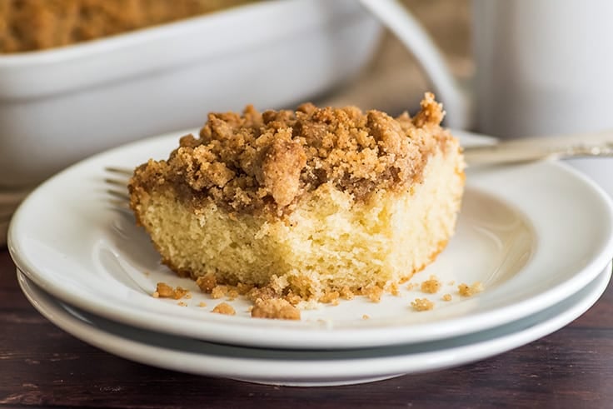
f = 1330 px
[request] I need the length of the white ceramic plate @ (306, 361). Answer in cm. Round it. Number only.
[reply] 15
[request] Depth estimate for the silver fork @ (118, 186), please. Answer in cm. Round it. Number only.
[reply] 49
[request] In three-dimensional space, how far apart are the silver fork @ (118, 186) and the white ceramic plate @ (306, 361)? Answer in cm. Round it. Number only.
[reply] 15
